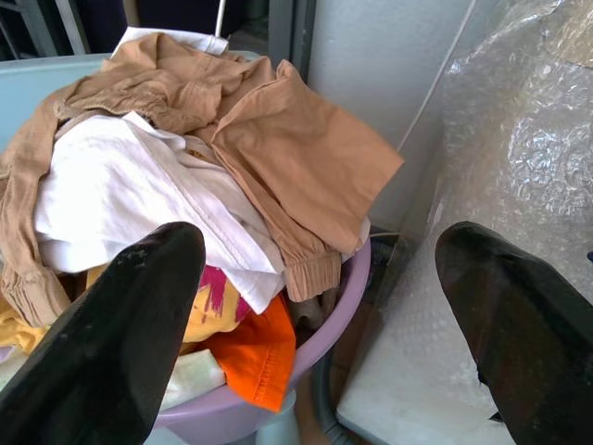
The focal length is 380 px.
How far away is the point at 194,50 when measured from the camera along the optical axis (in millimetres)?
399

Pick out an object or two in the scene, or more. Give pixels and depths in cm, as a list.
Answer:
- white cloth (119, 196): 21.9 cm
- tan garment (269, 140): 31.7 cm

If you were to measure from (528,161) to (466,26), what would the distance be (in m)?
0.591

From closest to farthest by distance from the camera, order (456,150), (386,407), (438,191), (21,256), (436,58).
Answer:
(21,256) < (456,150) < (438,191) < (386,407) < (436,58)

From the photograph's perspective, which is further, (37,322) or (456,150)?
(456,150)

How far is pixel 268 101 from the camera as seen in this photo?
0.298m

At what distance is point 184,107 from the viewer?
12.31 inches

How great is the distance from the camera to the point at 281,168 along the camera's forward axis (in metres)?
0.310

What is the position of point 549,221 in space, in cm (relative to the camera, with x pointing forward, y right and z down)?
(23.8, 15.7, 0.0)

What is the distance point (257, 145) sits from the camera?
1.011 feet

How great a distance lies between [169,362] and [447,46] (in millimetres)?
814

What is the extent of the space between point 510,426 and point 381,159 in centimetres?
31.2

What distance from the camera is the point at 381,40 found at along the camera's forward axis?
2.534ft

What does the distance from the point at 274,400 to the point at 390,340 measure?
259 mm

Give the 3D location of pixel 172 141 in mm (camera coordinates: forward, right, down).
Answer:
(255, -86, -54)

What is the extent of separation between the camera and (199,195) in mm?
239

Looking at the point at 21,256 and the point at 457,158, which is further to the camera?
the point at 457,158

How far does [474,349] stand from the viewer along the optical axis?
3.41 inches
